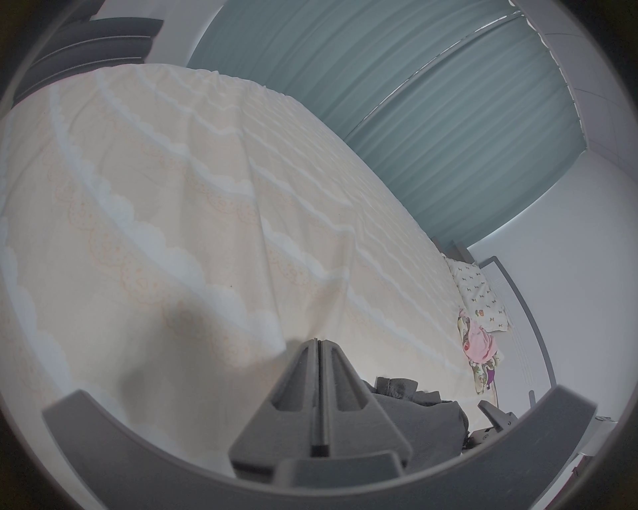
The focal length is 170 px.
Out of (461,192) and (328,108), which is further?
(461,192)

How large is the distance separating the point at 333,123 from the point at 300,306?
4.743ft

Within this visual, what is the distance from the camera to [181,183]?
9.8 centimetres

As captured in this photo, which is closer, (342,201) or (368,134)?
(342,201)

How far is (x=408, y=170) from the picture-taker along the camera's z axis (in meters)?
1.23

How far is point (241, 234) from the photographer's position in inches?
4.37

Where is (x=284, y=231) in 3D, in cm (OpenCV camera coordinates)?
(-2.9, -2.0, 14.5)

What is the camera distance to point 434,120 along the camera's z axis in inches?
36.39

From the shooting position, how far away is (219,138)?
0.15 m

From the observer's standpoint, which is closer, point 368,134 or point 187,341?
point 187,341

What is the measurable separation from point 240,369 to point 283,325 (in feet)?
0.12

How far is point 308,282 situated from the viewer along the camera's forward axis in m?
0.13

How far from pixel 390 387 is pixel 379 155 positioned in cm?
148.0

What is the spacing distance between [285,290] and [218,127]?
209 millimetres

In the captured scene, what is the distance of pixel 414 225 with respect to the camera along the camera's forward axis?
89.7cm

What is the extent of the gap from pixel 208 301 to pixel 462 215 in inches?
77.51

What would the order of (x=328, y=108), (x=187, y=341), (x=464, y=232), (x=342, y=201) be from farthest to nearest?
(x=464, y=232)
(x=328, y=108)
(x=342, y=201)
(x=187, y=341)

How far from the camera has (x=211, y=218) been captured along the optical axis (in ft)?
0.33

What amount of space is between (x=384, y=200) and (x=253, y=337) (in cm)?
67.3

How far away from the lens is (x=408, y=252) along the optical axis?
43.2 cm

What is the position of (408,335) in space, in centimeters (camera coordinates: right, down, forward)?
(12.2, 10.8, 20.5)

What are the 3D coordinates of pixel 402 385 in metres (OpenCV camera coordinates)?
(0.075, 0.115, 0.121)

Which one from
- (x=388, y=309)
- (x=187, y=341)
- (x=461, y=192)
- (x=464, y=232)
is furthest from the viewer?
(x=464, y=232)
